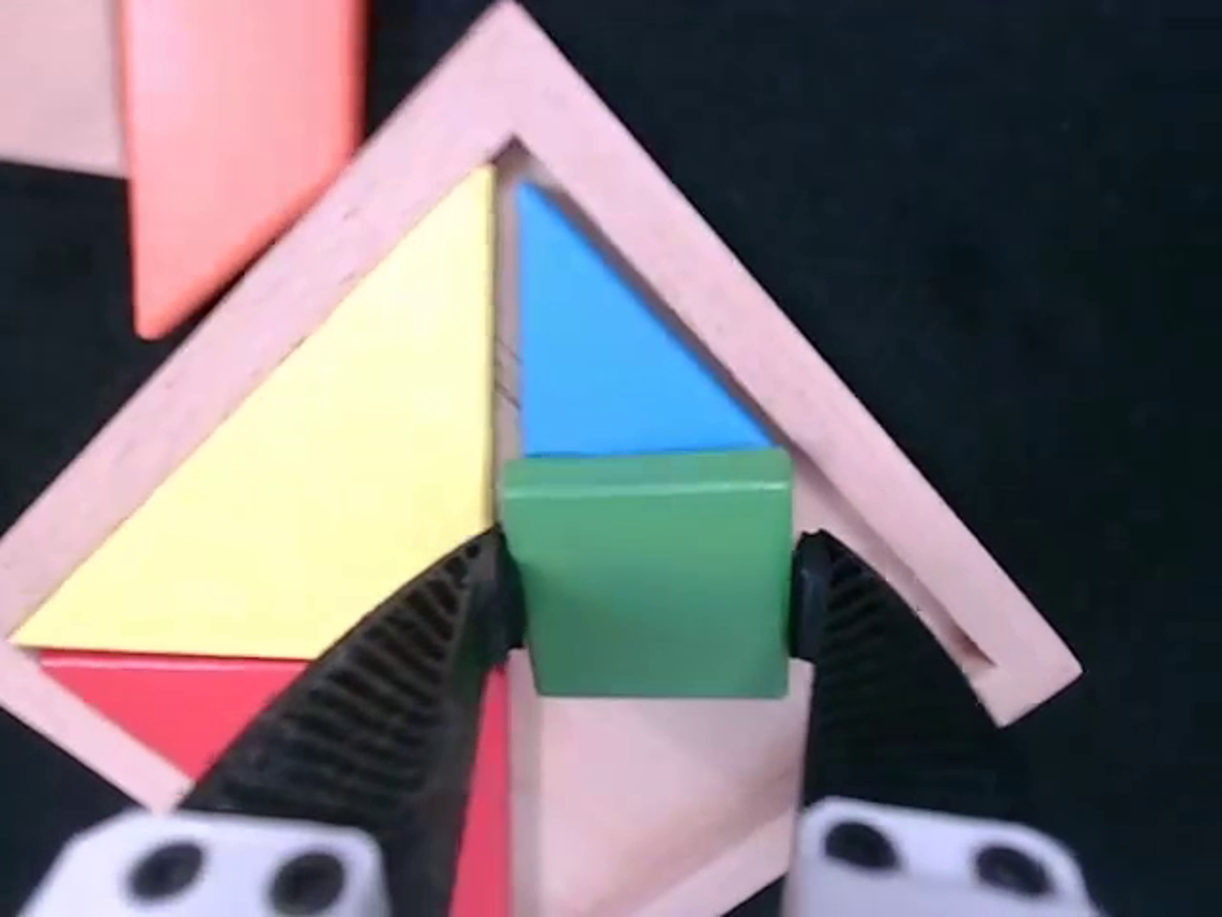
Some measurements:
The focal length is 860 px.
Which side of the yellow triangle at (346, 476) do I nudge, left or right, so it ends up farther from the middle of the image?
right
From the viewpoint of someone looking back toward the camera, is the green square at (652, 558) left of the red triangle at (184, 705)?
yes
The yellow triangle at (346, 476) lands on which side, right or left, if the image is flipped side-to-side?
right
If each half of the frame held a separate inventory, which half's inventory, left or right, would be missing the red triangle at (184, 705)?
right
